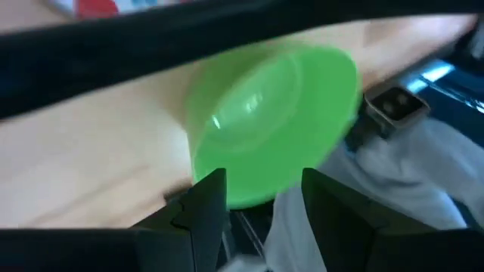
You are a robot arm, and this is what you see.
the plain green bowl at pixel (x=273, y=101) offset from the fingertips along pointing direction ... 10.0cm.
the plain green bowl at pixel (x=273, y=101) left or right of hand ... Right.
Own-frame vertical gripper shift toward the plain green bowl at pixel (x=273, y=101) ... Up.
